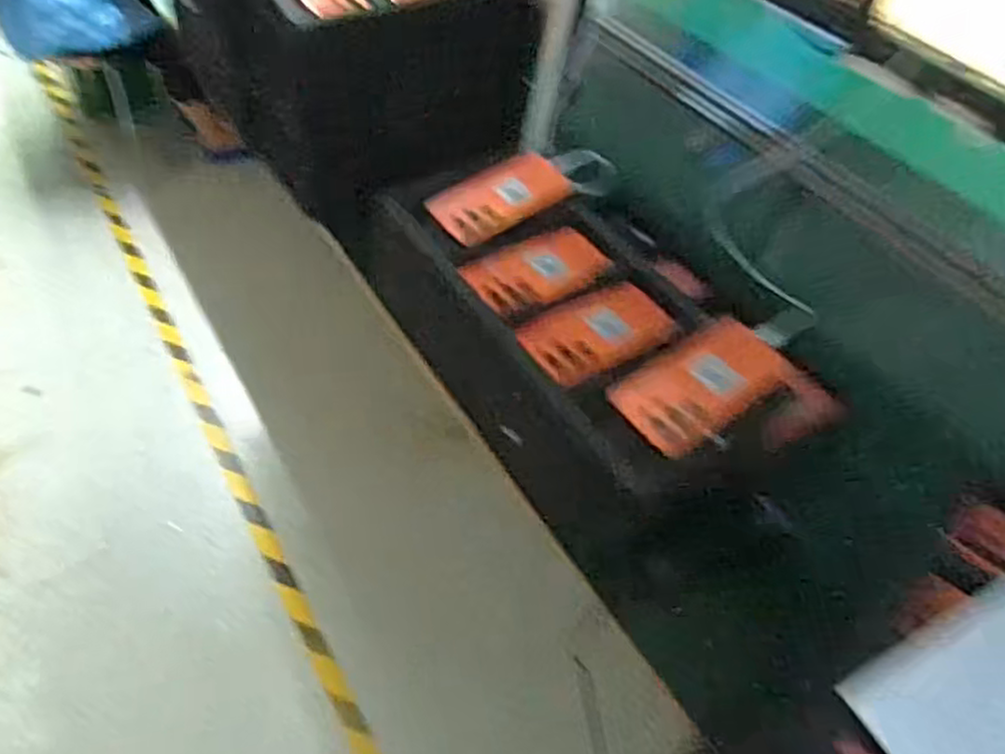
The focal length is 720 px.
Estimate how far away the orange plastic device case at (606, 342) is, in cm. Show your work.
Edge pixels: (534, 362), (657, 304)
Physical size ≈ 15.4 cm
Size in pixels = √((657 − 534)² + (362 − 304)²) = 136 px
Distance from the camera = focal length × physical size ÷ size in pixels = 720 × 15.4 ÷ 136 = 81.5 cm
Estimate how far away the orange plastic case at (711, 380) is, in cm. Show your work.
Edge pixels: (637, 434), (767, 341)
Physical size ≈ 16.4 cm
Size in pixels = √((767 − 637)² + (434 − 341)²) = 160 px
Distance from the camera = focal length × physical size ÷ size in pixels = 720 × 16.4 ÷ 160 = 73.8 cm
